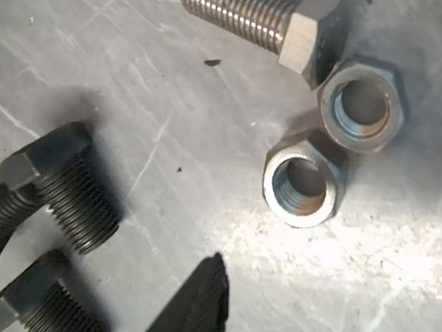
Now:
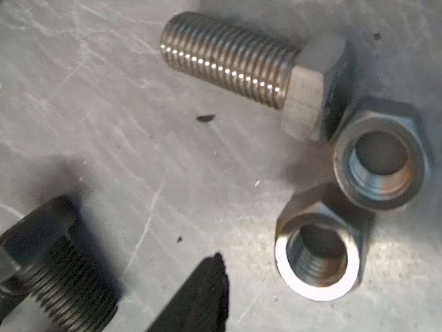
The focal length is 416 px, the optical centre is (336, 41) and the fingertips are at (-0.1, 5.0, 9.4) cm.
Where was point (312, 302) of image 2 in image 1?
[291, 232]
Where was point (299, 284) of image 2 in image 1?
[280, 211]
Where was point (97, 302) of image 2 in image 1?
[101, 217]
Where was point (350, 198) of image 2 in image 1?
[332, 136]
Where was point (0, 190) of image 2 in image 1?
[23, 113]
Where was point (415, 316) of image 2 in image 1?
[382, 254]
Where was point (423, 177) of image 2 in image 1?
[398, 127]
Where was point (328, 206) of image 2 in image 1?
[311, 144]
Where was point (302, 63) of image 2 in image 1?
[300, 12]
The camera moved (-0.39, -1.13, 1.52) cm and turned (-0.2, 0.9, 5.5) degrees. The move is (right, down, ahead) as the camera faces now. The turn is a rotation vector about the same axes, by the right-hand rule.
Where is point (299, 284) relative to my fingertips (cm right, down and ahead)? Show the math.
Same point in image 1: (280, 211)
Lens distortion: small
With the camera's turn undone = (280, 211) rotated by (0.2, -0.9, -5.5) degrees = (290, 215)
Disparity in y = 215 - 284 = -69 px
Pixels from centre = 215 - 41 = 174 px
Depth = (focal length * move down - pixels from centre * move ahead) / disparity = (416 * (-1.13) - 174 * 1.52) / (-69) = (-470.08 - 264.48) / (-69) = -734.56 / (-69) = 10.6 cm
Right of the camera: about -0.9 cm
Down from the camera: about 5.8 cm
From the fingertips = (right, down, depth) - fingertips = (-0.9, 5.8, 10.6) - (-0.1, 5.0, 9.4) = (-0.8, 0.8, 1.2) cm
Between the fingers? maybe
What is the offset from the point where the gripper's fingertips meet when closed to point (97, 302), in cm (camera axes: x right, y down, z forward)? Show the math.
Same point in image 1: (101, 217)
Lens distortion: small
With the camera's turn undone = (101, 217) rotated by (0.2, -0.9, -5.5) degrees = (111, 239)
Disparity in y = 239 - 302 = -63 px
Pixels from centre = 239 - 41 = 198 px
Depth = (focal length * move down - pixels from centre * move ahead) / disparity = (416 * (-1.13) - 198 * 1.52) / (-63) = (-470.08 - 300.96) / (-63) = -771.04 / (-63) = 12.2 cm
Right of the camera: about -7.0 cm
Down from the camera: about 7.2 cm
From the fingertips = (right, down, depth) - fingertips = (-7.0, 7.2, 12.2) - (-0.1, 5.0, 9.4) = (-6.9, 2.2, 2.8) cm
Between the fingers? no
